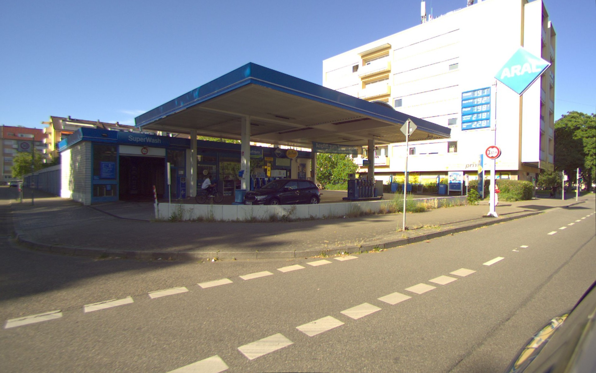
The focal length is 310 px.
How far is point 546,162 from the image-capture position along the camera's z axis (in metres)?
31.3

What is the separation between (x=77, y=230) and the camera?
880 centimetres

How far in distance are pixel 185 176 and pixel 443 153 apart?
28.8 meters

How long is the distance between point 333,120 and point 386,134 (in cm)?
735

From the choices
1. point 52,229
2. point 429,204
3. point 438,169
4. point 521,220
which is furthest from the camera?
point 438,169

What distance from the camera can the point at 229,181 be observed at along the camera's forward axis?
2312 centimetres

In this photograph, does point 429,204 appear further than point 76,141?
No

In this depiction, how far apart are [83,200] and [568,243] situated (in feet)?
69.6

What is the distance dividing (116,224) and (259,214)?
15.0ft

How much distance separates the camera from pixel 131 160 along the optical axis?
2529 cm

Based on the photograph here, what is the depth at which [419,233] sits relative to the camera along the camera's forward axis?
845 centimetres

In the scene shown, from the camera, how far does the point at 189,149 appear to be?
2114 centimetres

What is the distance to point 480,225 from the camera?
11.1 meters

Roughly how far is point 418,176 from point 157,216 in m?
36.0

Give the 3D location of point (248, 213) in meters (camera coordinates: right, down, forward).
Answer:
(-1.54, 1.01, 10.50)

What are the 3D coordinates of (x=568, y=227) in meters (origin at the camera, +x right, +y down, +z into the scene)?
(9.88, 1.52, 11.07)

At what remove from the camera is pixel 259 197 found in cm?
1335

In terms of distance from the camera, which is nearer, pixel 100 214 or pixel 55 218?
pixel 55 218

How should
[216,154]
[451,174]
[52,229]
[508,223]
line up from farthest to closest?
[451,174] > [216,154] > [508,223] > [52,229]

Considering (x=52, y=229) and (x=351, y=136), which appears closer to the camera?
(x=52, y=229)

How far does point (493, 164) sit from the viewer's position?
31.8 metres

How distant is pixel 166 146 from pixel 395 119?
14.3 meters

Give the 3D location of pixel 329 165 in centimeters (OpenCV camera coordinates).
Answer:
(485, -228, 4228)
